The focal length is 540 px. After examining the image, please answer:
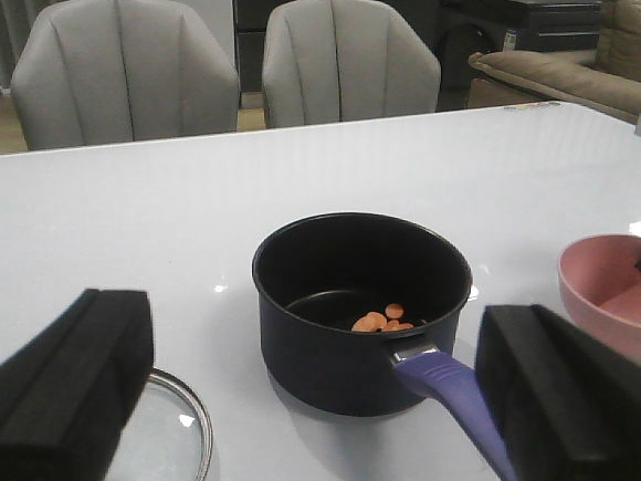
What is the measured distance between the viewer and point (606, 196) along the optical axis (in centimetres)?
74.2

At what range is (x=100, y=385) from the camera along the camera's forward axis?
0.083 meters

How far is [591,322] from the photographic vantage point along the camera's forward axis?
1.430 ft

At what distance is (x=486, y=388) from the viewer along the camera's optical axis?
0.104 meters

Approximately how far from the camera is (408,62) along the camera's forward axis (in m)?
1.351

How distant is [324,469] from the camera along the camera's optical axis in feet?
1.212

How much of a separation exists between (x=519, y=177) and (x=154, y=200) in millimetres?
515

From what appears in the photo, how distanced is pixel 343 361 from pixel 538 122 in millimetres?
803

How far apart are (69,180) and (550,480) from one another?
2.519ft

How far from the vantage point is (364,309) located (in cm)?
50.8

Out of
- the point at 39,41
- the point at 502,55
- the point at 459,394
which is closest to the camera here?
the point at 459,394

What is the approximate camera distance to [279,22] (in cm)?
128.3

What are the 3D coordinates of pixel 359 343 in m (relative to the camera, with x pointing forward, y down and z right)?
(0.356, 0.066, 0.025)

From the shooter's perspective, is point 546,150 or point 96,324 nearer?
point 96,324

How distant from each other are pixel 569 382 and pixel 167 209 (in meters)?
0.637

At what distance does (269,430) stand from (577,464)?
13.59 inches

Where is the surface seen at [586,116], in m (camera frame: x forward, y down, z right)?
(1.043, -0.239, 0.513)

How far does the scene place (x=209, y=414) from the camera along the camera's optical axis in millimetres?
407

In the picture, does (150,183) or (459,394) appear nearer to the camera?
(459,394)

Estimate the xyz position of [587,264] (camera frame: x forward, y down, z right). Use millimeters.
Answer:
(510, 22, 248)

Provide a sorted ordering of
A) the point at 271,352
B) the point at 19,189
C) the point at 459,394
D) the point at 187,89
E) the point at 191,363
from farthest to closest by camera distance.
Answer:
1. the point at 187,89
2. the point at 19,189
3. the point at 191,363
4. the point at 271,352
5. the point at 459,394

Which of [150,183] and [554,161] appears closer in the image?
[150,183]
